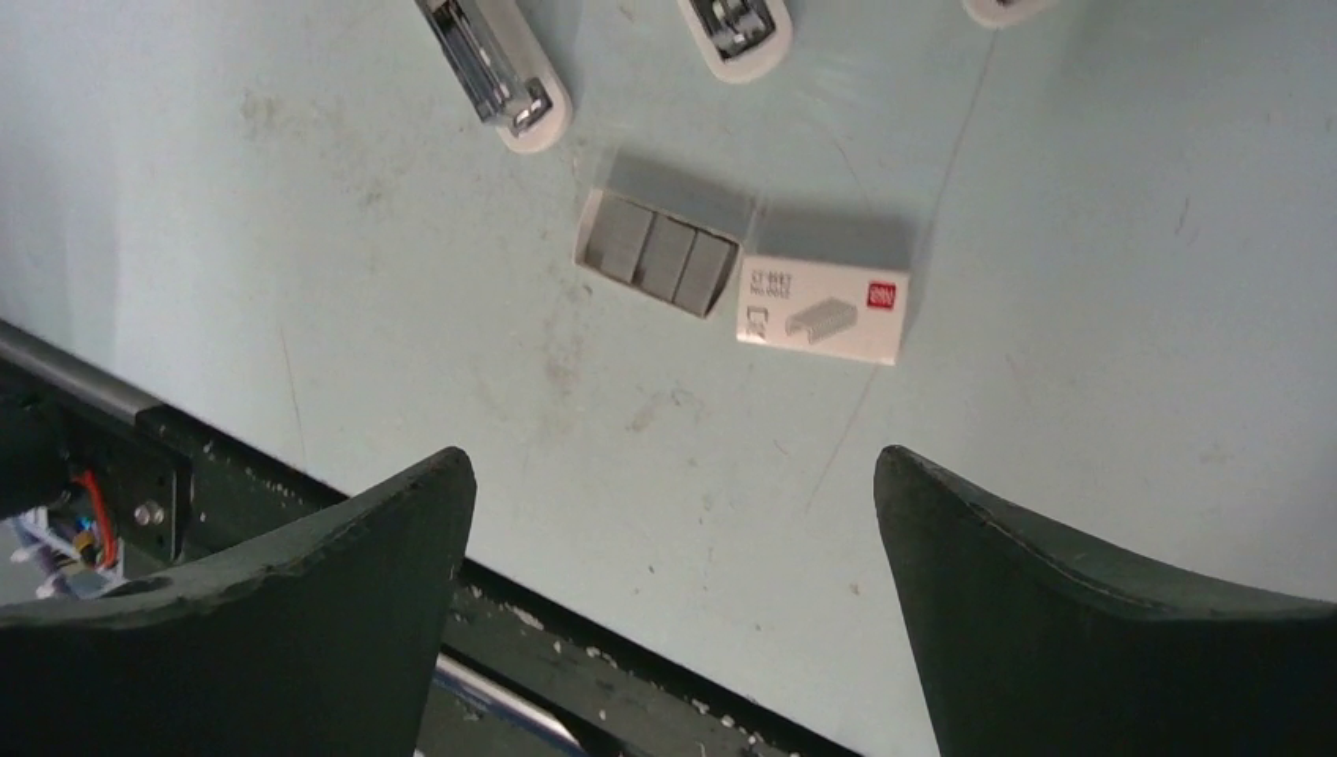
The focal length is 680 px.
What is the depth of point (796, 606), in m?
0.272
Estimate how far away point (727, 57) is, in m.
0.218
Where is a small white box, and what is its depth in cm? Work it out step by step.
Position in the image: (823, 308)
Endpoints: (740, 300), (903, 318)
Apparent size = √((903 − 740)² + (318 − 300)²) = 164 px
Actual size ≈ 5.3 cm
Distance = focal length × actual size / apparent size = 680 × 5.3 / 164 = 22.0 cm
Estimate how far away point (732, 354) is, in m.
0.253
